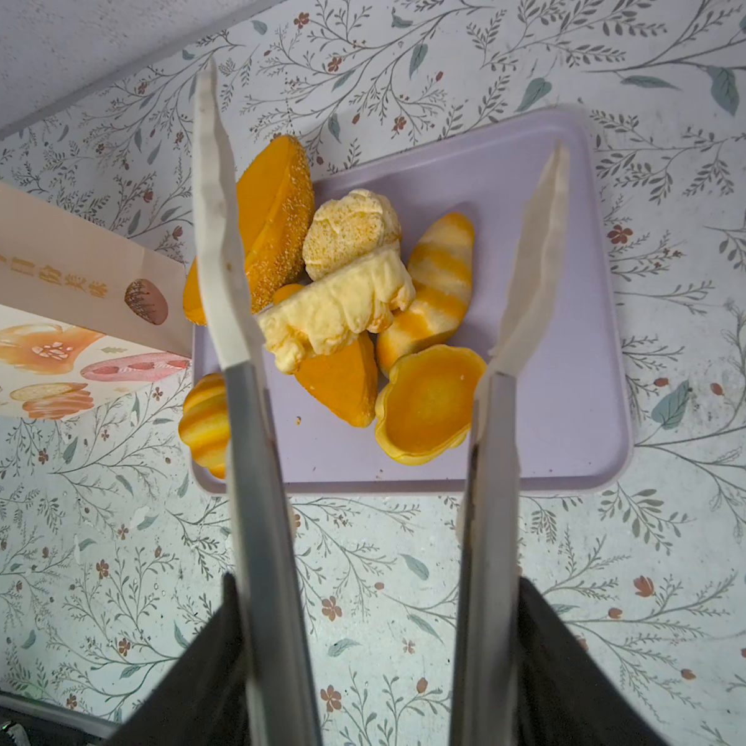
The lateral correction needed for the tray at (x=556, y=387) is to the right.
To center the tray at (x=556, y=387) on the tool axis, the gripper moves 126 millimetres right and 64 millimetres down.
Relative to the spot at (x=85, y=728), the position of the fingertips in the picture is higher.
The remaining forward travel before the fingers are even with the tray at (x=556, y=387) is 201 millimetres.
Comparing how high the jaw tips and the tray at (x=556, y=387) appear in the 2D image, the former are lower.
